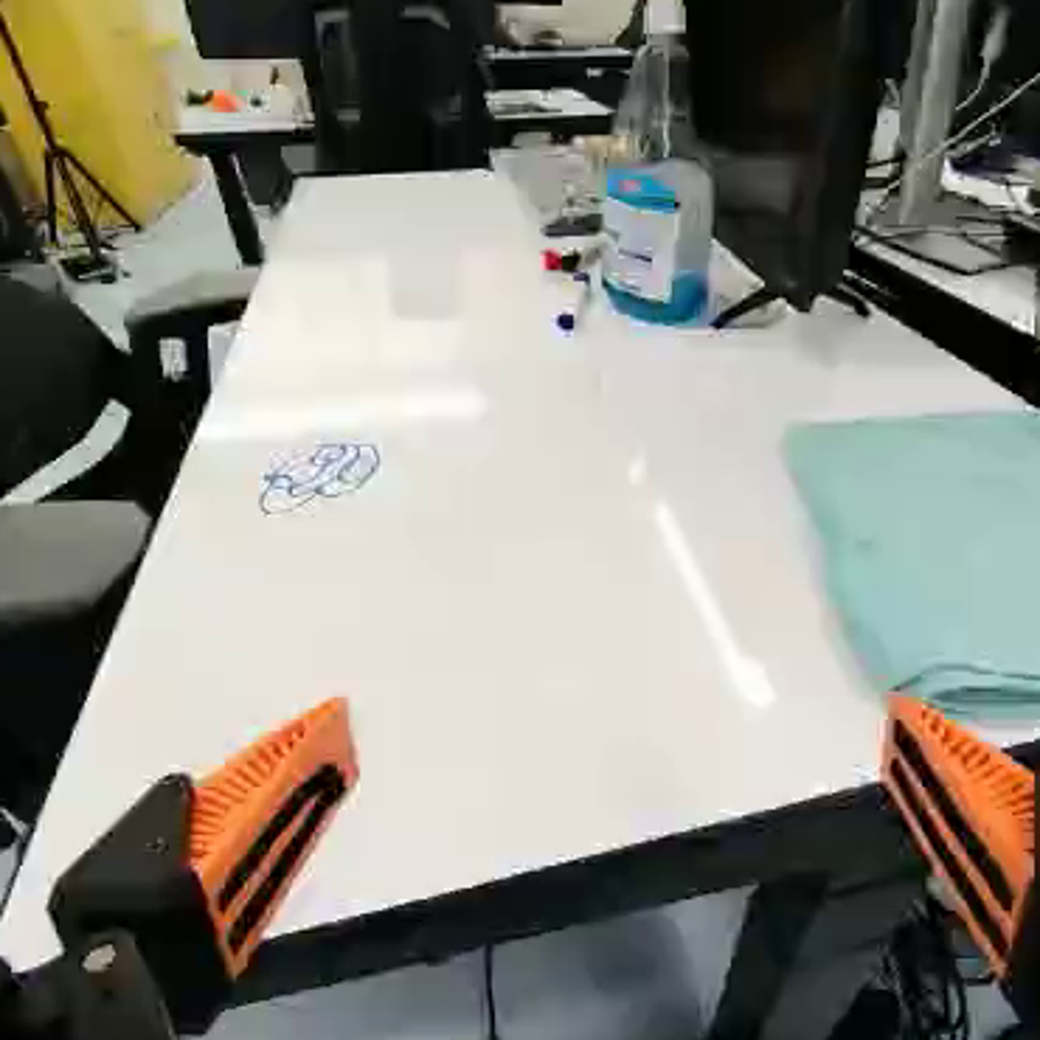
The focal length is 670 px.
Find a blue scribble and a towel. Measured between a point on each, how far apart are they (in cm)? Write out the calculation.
Blue scribble: pixel (319, 473), depth ≈ 42.9 cm
Towel: pixel (1038, 557), depth ≈ 34.7 cm
Difference in the image plane ≈ 41.0 cm
Depth difference = 42.9 - 34.7 = 8.2 cm
Total distance = √(difference in the image plane² + depth difference²) = √(41.0² + 8.2²) = 41.8 cm
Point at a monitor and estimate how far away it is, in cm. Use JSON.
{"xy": [785, 35], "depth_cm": 49.2}
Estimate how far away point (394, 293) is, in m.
0.684
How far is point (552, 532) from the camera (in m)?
0.382
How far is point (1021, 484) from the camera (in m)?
0.390
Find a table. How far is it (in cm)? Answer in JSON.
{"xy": [504, 600], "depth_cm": 33.8}
